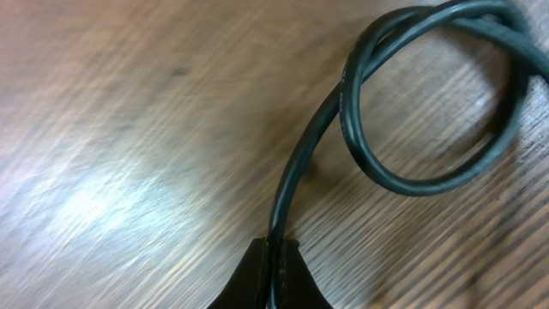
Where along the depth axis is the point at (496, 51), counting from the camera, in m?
Approximately 0.096 m.

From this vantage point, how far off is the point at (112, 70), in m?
Approximately 0.095 m.

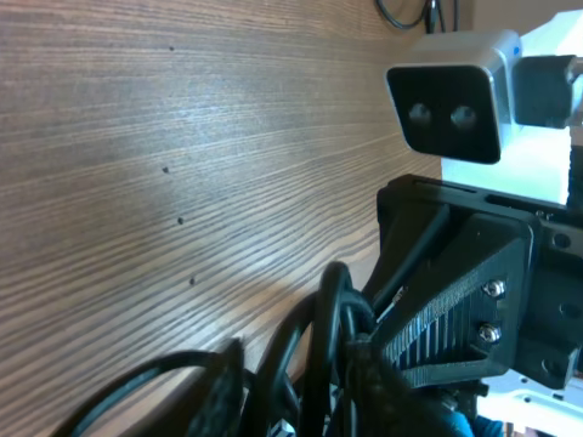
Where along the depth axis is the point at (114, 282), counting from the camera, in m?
Approximately 0.251 m.

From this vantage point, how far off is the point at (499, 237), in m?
Approximately 0.134 m.

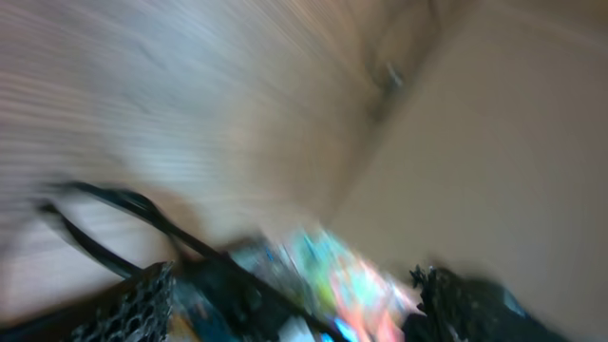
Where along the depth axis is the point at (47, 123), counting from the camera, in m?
Approximately 0.189 m.

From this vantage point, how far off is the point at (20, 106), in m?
Approximately 0.173 m.

